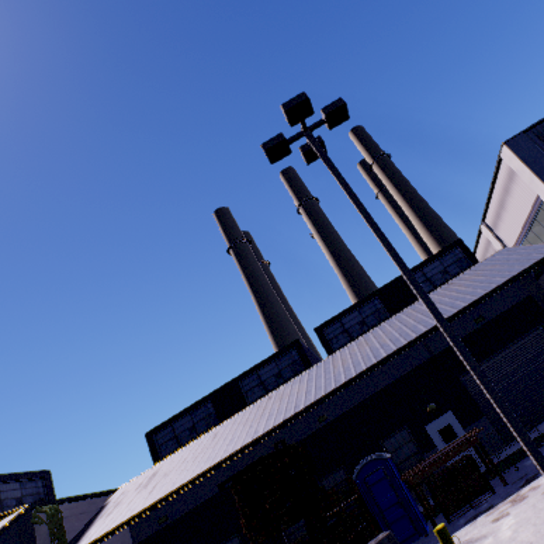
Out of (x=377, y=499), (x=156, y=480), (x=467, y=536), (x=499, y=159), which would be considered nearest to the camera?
(x=467, y=536)

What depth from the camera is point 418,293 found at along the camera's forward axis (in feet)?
29.8

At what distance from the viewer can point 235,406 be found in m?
28.6

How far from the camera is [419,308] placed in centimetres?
2212

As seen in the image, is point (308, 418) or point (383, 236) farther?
point (308, 418)

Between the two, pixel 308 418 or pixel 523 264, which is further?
pixel 308 418

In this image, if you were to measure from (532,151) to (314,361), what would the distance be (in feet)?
59.2

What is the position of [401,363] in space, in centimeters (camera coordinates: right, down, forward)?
(681, 459, 2337)

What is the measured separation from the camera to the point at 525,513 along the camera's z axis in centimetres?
1116

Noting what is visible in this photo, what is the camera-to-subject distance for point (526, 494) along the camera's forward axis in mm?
12770

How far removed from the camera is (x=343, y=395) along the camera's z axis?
78.1 feet

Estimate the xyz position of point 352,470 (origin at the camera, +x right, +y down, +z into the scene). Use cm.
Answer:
(403, 934, 2267)

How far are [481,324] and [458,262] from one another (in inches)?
218

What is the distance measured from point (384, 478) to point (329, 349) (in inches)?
439

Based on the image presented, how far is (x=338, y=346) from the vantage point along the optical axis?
91.4 ft

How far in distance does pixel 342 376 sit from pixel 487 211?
12460mm

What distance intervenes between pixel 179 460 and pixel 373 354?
35.8 feet

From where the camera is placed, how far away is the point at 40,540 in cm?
2001

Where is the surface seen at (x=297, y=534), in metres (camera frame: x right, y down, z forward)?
(1.40, 12.09, 22.77)

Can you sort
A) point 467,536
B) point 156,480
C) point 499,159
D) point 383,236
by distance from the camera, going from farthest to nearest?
point 156,480
point 499,159
point 467,536
point 383,236

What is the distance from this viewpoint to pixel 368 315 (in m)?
27.8

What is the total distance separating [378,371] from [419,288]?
15.5 meters

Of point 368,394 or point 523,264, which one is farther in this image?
point 368,394
